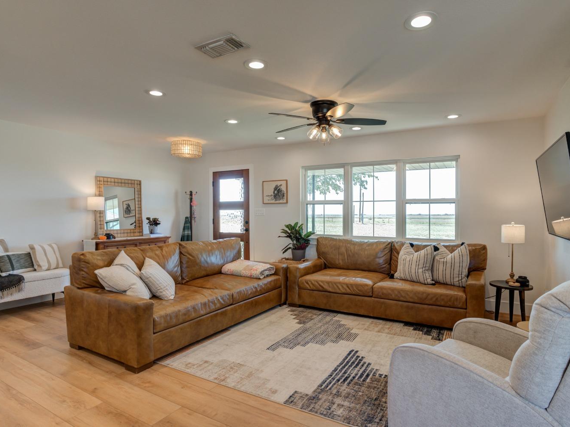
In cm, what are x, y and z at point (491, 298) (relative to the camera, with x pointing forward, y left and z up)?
(424, -272, -112)

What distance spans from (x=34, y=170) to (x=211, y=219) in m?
2.95

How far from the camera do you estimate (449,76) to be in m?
2.82

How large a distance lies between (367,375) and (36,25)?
3.35 meters

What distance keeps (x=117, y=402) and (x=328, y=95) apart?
3.11 m

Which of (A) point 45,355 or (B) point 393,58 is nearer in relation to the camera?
(B) point 393,58

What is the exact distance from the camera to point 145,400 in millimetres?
2252

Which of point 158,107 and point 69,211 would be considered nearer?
point 158,107

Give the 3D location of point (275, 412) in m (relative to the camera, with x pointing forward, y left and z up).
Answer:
(2.10, 0.06, -1.27)

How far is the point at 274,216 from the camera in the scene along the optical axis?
609cm

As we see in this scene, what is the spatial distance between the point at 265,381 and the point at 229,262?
2.29 metres

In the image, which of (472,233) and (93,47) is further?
(472,233)

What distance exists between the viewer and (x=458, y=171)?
456 centimetres

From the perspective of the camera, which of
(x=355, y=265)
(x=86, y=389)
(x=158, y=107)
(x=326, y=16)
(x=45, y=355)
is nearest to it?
(x=326, y=16)

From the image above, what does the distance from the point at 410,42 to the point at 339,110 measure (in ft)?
3.07

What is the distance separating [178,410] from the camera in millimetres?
2136

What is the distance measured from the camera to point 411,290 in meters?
3.63

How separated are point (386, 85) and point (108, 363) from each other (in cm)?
346

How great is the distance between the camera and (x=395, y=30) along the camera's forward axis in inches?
83.3

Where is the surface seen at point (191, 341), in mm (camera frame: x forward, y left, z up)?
(3046, 847, -1175)

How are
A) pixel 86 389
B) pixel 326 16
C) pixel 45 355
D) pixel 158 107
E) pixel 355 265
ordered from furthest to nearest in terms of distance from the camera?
pixel 355 265, pixel 158 107, pixel 45 355, pixel 86 389, pixel 326 16

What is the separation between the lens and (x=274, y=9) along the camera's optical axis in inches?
76.0

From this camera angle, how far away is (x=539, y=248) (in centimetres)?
401
